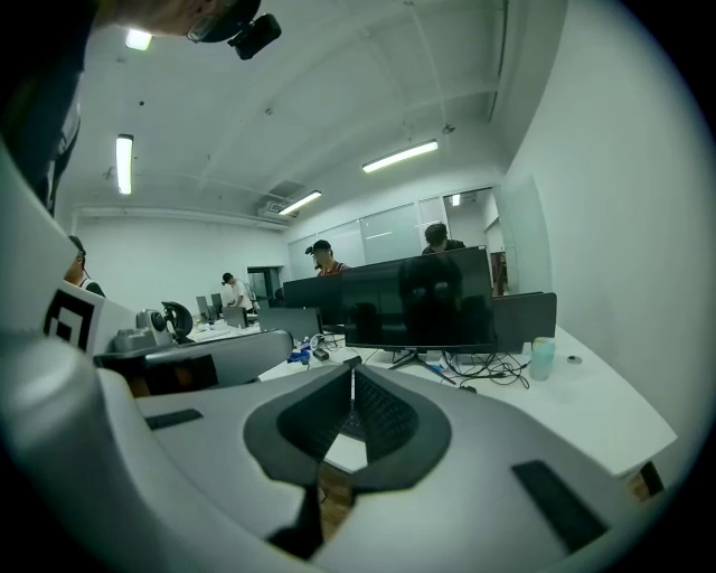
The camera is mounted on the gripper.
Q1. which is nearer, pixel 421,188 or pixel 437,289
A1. pixel 437,289

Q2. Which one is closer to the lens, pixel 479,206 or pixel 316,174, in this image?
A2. pixel 479,206

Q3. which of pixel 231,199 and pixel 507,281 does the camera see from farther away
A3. pixel 231,199

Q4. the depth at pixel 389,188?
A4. 2.83 meters

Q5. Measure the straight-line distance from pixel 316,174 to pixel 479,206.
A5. 3.25 meters

